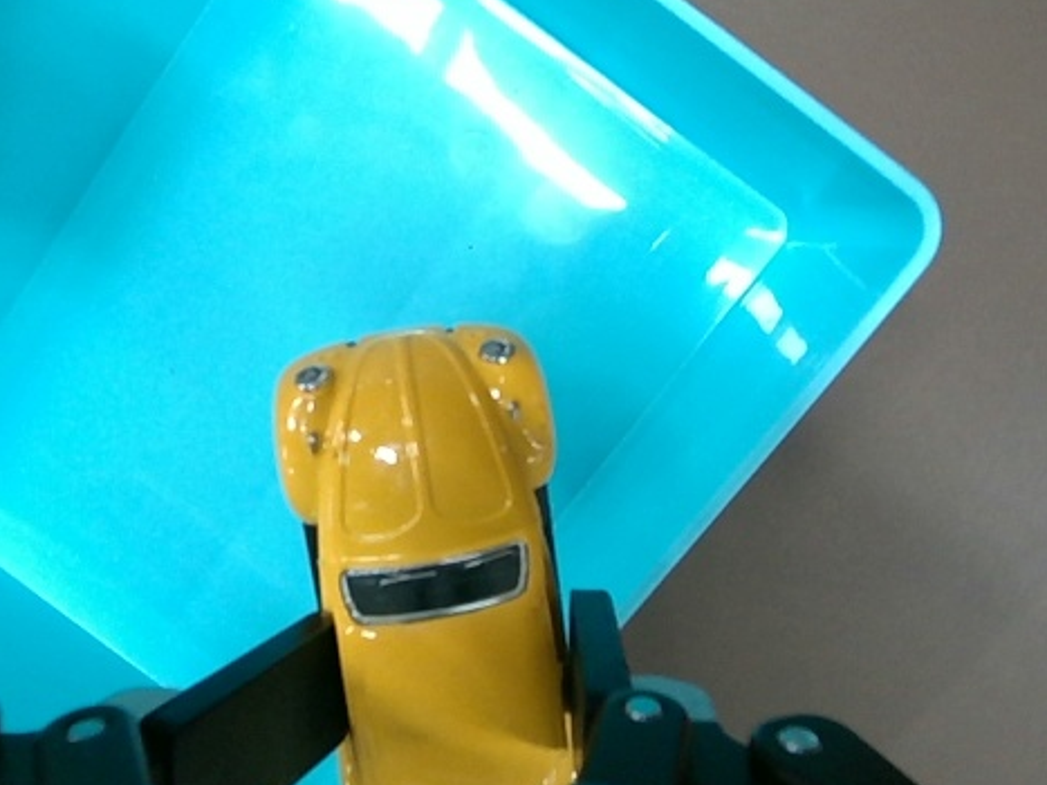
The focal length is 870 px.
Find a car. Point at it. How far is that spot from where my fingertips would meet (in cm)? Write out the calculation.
Where the fingertips would meet: pixel (452, 667), depth ≈ 16.4 cm
Car: pixel (413, 431), depth ≈ 14.4 cm
Forward = object depth - fingertip depth = 14.4 - 16.4 = -2.0 cm
Right of the fingertips ≈ -0.5 cm
Down from the fingertips ≈ -4.7 cm
Total distance = √(forward² + right² + down²) = √((-2.0)² + (-0.5)² + (-4.7)²) = 5.1 cm
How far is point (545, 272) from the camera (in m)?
0.32
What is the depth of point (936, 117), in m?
0.30
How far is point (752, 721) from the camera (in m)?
0.34
